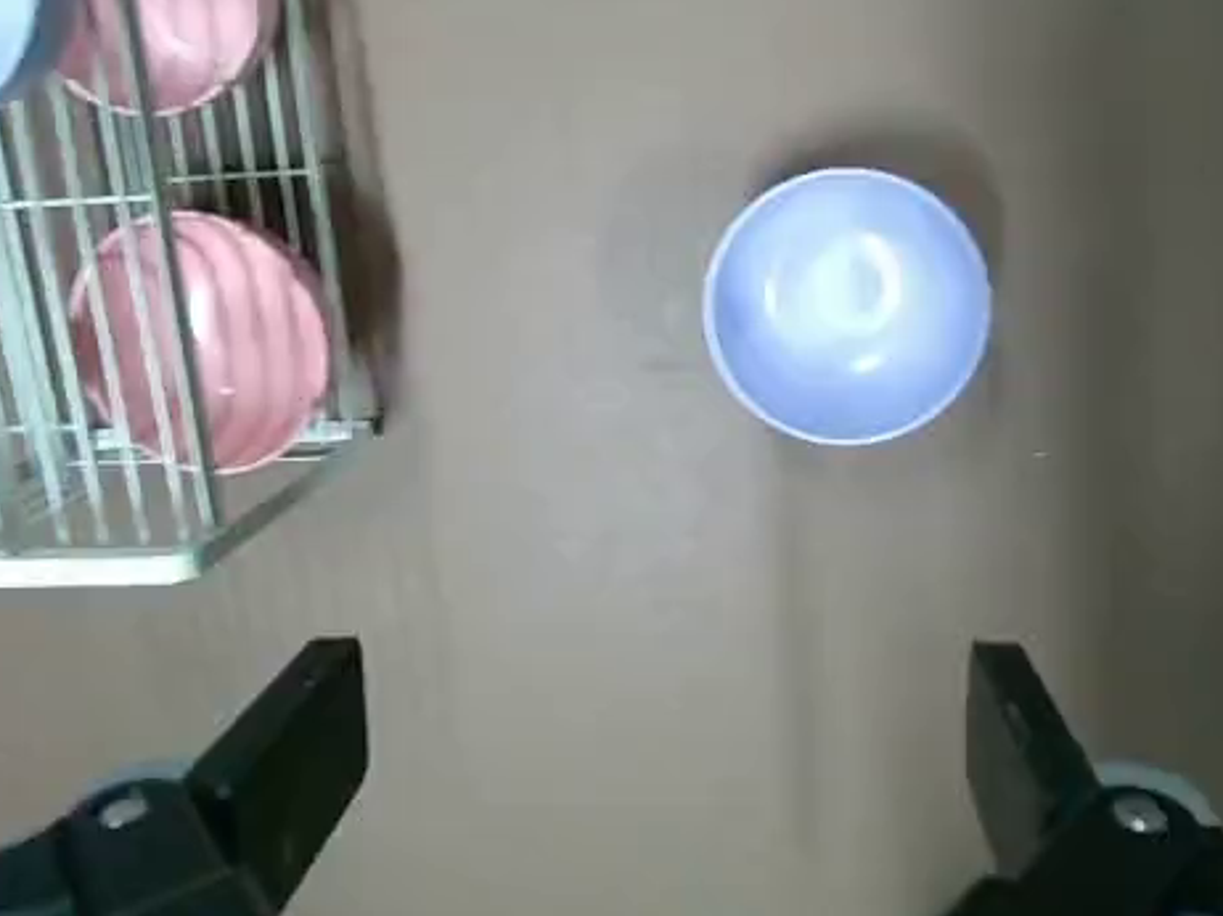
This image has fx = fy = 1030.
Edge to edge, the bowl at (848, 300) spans fourteen centimetres.
